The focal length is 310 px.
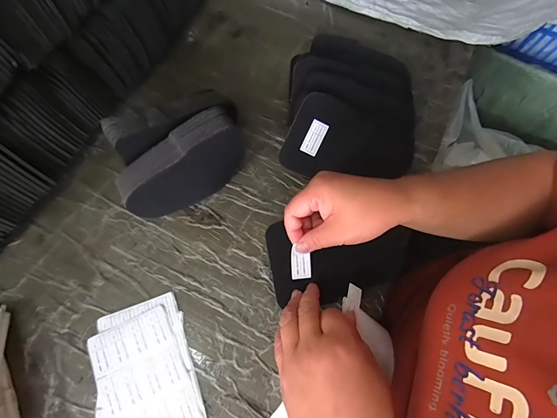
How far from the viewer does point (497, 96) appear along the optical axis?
691mm

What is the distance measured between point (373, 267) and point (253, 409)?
0.200m

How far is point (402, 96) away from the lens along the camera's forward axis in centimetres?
40.4

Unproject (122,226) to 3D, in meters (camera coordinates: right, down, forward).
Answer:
(-0.188, 0.021, 0.377)

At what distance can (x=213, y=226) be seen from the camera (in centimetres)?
38.4

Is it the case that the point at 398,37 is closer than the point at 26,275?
No

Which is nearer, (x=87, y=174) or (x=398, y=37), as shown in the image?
(x=87, y=174)

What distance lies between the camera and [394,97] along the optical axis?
15.71 inches

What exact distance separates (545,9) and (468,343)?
46.5 cm

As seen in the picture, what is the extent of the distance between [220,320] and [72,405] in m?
0.162

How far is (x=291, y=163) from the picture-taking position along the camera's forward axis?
392 mm

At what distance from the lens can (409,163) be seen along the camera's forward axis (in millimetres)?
406

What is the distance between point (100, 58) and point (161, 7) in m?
0.113

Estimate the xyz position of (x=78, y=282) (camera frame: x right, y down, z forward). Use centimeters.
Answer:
(-22.6, 8.3, 35.5)

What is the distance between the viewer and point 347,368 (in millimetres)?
231

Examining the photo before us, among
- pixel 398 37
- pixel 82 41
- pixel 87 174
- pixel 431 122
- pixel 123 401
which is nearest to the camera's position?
pixel 123 401

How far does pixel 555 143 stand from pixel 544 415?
0.799 meters

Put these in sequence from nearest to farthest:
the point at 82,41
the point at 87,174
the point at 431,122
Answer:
the point at 82,41, the point at 87,174, the point at 431,122

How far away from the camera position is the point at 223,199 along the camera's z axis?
39.7 cm

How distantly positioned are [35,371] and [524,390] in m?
0.422

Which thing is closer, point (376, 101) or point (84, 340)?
point (84, 340)

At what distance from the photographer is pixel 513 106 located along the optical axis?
69.9 cm

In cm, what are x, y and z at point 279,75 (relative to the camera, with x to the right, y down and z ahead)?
(0.2, -19.9, 47.0)
